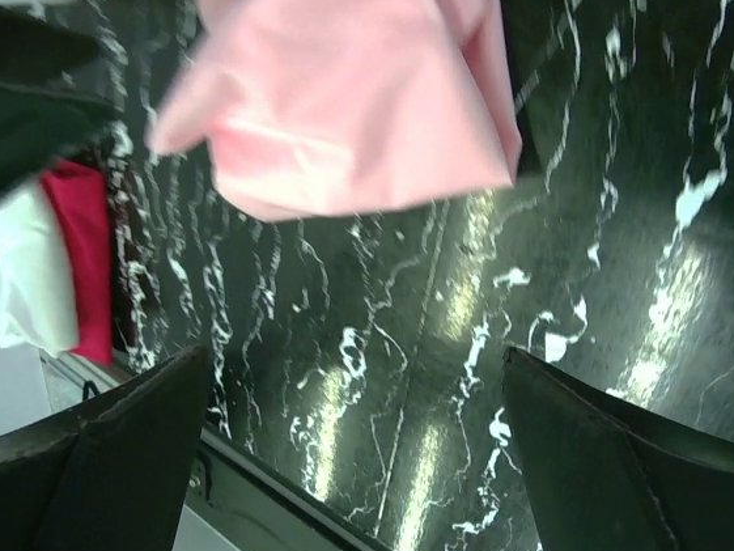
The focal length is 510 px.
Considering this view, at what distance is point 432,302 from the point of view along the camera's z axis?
1.151 ft

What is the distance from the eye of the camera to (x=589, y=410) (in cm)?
9.6

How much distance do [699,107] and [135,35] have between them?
43.3 cm

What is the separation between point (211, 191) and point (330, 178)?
181 mm

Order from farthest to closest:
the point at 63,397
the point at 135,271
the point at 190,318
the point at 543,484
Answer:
1. the point at 63,397
2. the point at 135,271
3. the point at 190,318
4. the point at 543,484

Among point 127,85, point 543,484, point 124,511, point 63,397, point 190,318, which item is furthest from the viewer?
point 63,397

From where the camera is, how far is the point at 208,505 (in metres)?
0.62

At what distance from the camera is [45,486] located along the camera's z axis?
0.07 m

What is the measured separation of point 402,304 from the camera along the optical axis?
36.6 centimetres

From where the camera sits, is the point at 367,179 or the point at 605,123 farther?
the point at 367,179

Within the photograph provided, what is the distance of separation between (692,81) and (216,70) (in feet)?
0.76

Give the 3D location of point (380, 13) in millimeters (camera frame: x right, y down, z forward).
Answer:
(6, -128, 253)

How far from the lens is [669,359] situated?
0.28m

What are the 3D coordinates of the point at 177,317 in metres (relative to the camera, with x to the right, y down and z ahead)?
(-0.202, 0.045, 0.539)

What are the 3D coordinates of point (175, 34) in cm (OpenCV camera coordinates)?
(-15.6, -19.6, 41.9)

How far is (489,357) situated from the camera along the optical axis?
1.108 ft

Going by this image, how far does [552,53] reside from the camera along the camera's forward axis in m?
0.27

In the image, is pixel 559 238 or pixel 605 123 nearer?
pixel 605 123

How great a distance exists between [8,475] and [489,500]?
0.36 metres

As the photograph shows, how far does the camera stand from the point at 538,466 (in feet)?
0.39

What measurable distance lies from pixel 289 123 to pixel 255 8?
2.29 inches

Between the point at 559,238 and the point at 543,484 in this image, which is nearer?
the point at 543,484

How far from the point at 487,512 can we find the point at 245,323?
0.858 ft
